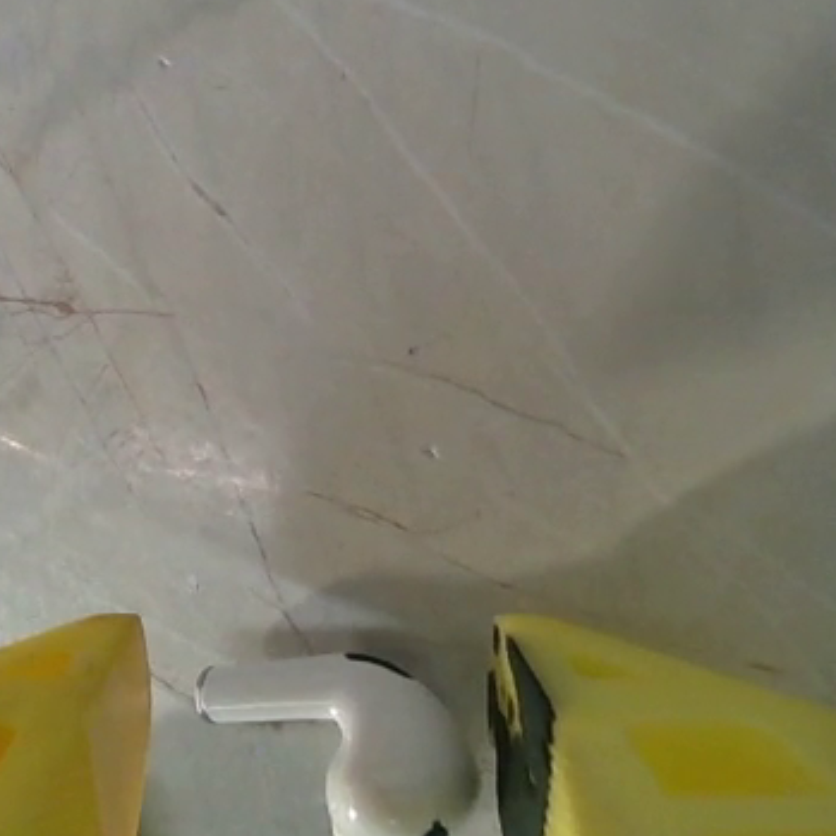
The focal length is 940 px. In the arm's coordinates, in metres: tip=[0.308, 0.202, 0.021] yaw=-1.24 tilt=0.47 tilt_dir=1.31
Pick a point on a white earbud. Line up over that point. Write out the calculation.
White earbud: pixel (401, 784)
Going straight down, the gripper lands at: (352, 616)
Offset right in the picture ≈ 0.009 m
Offset up in the picture ≈ -0.011 m
Picture right, in the arm's axes = (cos(yaw), sin(yaw)) = (cos(-1.24), sin(-1.24)) = (0.325, -0.946)
Picture up, in the arm's axes = (-sin(yaw), cos(yaw)) = (0.946, 0.325)
Move = offset right · picture right + offset up · picture up = 0.009 · (0.325, -0.946) + (-0.011) · (0.946, 0.325) = (-0.007, -0.012) m
Goal = tip + move = (0.308, 0.202) + (-0.007, -0.012) = (0.301, 0.190) m
Distance to move = √((-0.007)² + (-0.012)²) = 0.014 m
Lined up before the move (within 0.02 m)? 0.014 < 0.02, so yes
